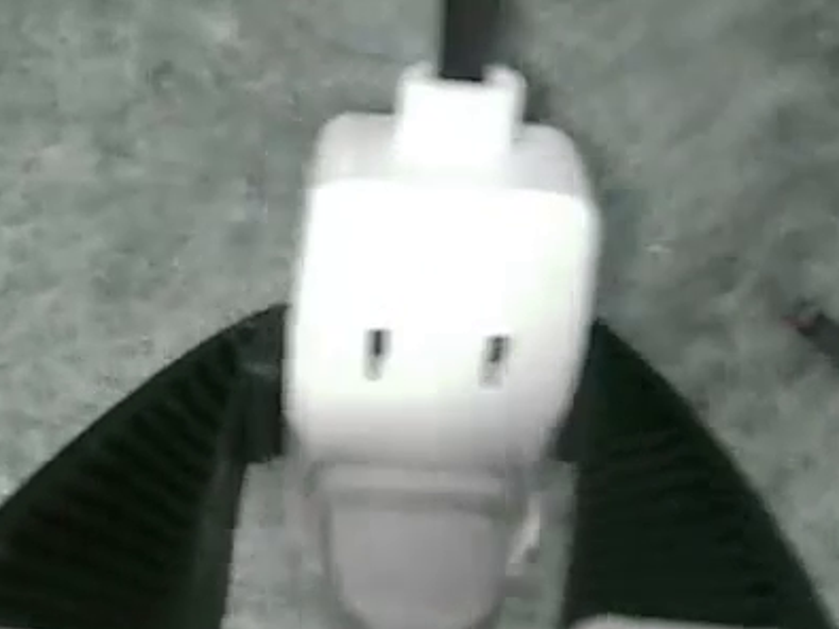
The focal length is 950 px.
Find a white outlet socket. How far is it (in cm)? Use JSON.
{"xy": [436, 294], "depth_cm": 9.8}
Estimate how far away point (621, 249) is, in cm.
11.4
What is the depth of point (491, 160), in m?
0.10
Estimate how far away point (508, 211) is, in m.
0.10
